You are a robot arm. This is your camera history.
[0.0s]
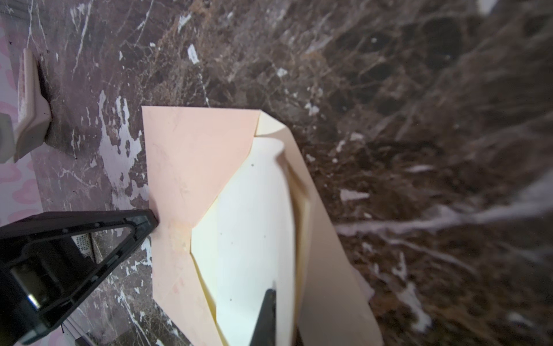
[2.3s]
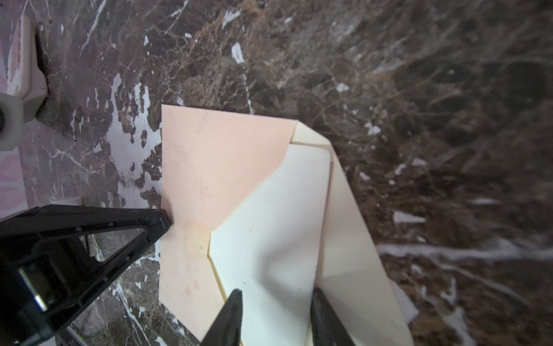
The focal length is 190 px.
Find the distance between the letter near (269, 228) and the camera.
105 mm

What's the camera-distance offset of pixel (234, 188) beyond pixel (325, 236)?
25 mm

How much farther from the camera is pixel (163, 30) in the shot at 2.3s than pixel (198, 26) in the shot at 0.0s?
32 mm

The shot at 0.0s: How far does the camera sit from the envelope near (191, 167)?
124 mm

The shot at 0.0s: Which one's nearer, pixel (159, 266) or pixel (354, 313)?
Pixel (354, 313)

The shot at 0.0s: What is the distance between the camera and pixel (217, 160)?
110 mm

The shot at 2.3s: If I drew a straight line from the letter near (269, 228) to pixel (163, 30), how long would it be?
149 mm

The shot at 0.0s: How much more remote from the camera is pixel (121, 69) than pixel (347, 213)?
85 mm

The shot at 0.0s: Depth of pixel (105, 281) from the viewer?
260 mm

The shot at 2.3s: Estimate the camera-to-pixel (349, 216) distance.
86 mm

